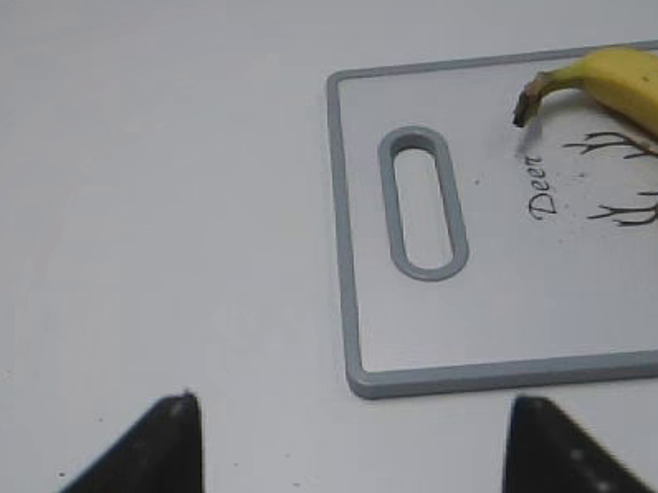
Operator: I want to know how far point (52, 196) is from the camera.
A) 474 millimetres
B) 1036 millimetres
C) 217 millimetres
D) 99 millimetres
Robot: A)
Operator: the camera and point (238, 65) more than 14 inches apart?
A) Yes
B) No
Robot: A)
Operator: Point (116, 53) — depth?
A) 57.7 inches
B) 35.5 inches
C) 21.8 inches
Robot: C)
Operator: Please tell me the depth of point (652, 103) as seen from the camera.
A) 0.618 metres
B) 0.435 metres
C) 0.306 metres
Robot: B)
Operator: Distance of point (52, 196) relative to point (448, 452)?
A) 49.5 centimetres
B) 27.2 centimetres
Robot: B)
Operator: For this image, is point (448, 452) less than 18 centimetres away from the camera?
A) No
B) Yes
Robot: A)
